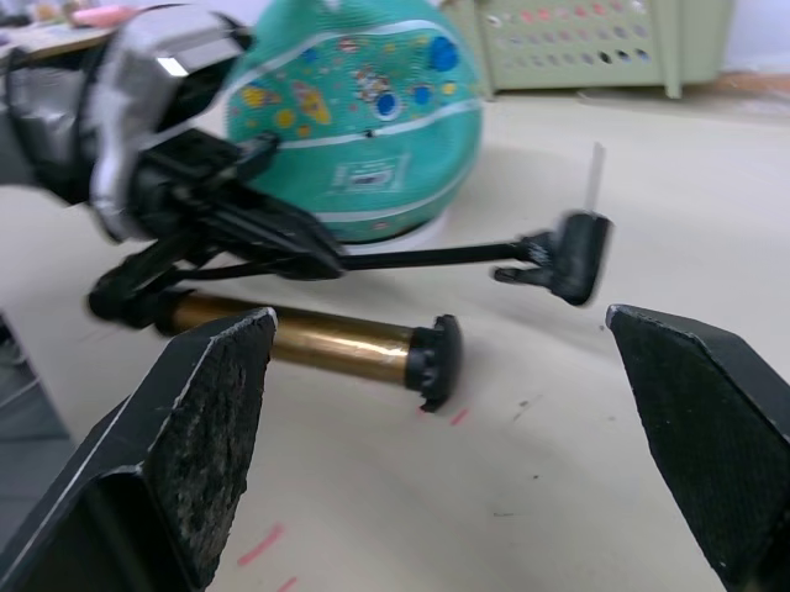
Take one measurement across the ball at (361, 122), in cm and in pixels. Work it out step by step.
Actual size: about 16.1 cm
Edge pixels: (226, 122), (482, 122)
Apparent size = 482 - 226 = 256 px
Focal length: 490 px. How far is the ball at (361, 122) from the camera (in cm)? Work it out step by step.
Distance from the camera = focal length * actual size / apparent size = 490 * 16.1 / 256 = 30.8 cm
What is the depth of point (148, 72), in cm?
18.5
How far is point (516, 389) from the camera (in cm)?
22.7
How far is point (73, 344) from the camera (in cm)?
30.0
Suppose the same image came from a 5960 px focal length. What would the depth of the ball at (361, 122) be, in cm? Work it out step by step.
Distance from the camera = focal length * actual size / apparent size = 5960 * 16.1 / 256 = 374.8 cm
